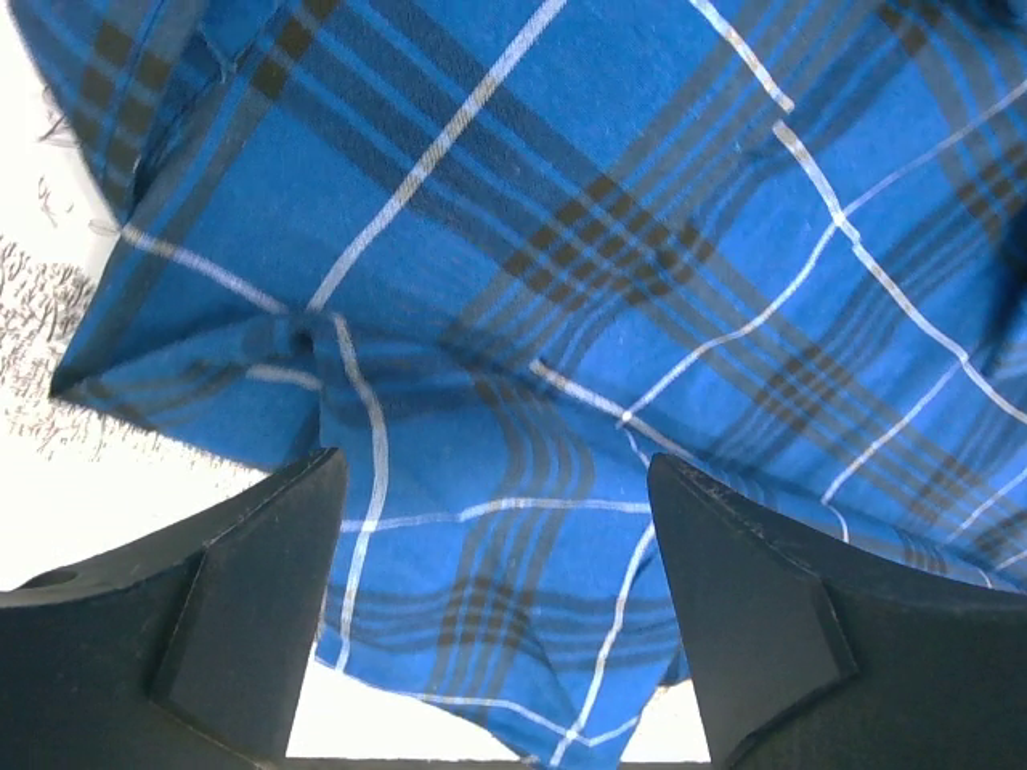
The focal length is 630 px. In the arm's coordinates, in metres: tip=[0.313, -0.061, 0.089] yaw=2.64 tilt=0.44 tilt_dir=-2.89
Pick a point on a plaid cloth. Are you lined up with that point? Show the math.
Plaid cloth: at (507, 249)
Spot straight below the gripper: (436, 351)
Gap right in the picture ≈ 0.021 m
Gap up in the picture ≈ 0.032 m
Picture right, in the arm's axes = (cos(yaw), sin(yaw)) = (cos(2.64), sin(2.64)) = (-0.877, 0.481)
Picture up, in the arm's axes = (-sin(yaw), cos(yaw)) = (-0.481, -0.877)
Move = gap right × picture right + gap up × picture up = 0.021 × (-0.877, 0.481) + 0.032 × (-0.481, -0.877) = (-0.034, -0.018) m
Target = tip + move = (0.313, -0.061) + (-0.034, -0.018) = (0.279, -0.079) m
Distance to move = √((-0.034)² + (-0.018)²) = 0.038 m
Lined up (within 0.02 m)? 0.038 ≥ 0.02, so no
